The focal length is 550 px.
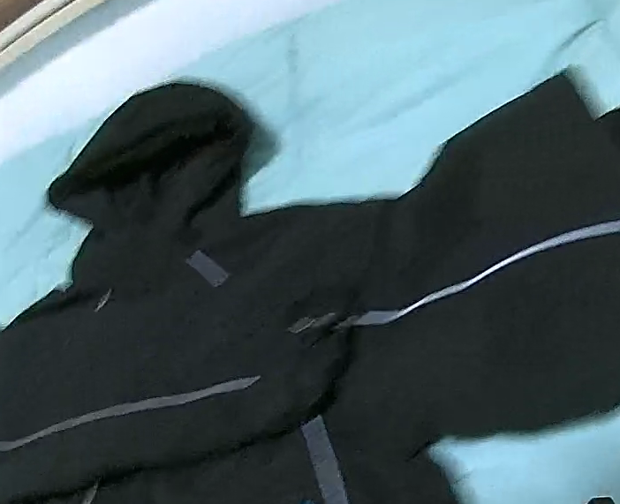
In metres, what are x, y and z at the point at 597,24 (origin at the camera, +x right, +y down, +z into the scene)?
(0.293, -0.272, 0.514)

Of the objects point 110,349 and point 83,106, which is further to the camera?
point 83,106

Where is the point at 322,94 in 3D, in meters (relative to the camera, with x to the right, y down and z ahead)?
(0.008, -0.200, 0.677)

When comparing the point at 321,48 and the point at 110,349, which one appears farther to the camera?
the point at 321,48

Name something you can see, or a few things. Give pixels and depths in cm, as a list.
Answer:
- jacket (242, 343): 48.2 cm

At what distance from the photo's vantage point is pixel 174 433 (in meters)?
0.45

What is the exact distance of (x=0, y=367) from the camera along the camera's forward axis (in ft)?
1.95

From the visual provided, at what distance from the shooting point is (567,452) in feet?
1.04

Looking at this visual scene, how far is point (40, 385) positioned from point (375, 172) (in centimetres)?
43.3

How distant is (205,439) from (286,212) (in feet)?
0.82

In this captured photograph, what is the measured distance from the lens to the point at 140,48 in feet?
2.82

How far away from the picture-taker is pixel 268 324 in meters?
0.48

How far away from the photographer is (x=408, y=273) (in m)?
0.44

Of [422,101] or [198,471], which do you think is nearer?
[198,471]

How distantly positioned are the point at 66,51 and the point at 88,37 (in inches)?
1.83

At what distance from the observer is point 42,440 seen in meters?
0.49

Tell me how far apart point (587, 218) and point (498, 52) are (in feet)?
1.10

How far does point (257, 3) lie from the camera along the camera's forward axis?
834 mm
